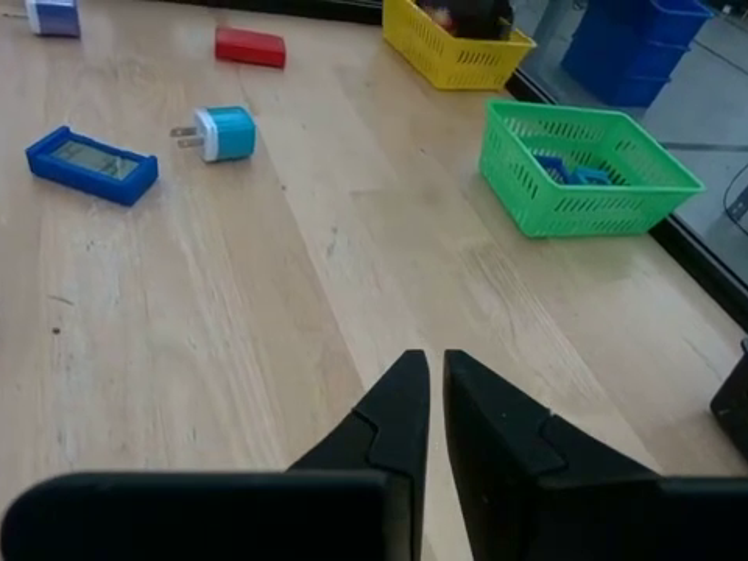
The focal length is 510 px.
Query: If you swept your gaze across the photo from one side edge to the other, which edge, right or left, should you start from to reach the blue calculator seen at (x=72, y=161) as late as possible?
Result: right
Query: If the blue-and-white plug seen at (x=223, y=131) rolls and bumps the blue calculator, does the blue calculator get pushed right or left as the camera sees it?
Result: left
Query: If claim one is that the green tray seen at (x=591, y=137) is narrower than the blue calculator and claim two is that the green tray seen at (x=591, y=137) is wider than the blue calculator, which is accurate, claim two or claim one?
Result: claim two
